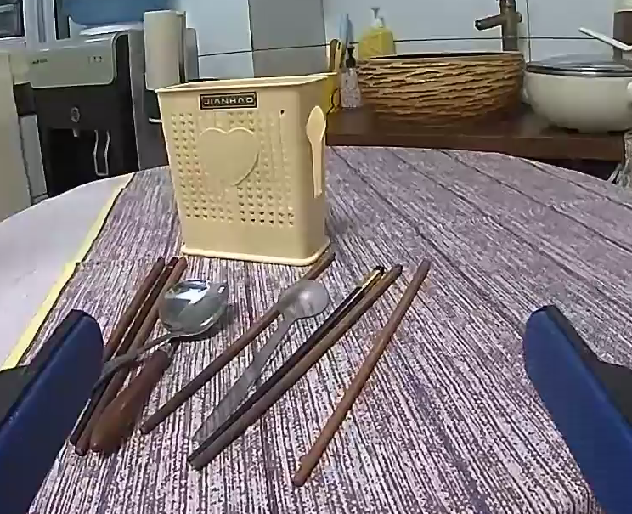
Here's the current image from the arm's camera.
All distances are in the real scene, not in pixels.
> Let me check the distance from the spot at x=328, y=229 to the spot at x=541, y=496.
~0.364 m
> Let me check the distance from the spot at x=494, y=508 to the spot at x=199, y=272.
~0.318 m
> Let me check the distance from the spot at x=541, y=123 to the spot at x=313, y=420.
~0.901 m
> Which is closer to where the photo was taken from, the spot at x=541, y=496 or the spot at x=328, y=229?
Closer: the spot at x=541, y=496
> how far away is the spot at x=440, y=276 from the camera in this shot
Roughly 0.405 m.
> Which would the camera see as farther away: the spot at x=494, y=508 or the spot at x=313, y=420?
The spot at x=313, y=420, I'd say.
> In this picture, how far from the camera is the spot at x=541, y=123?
The spot at x=541, y=123 sits about 0.960 m away.
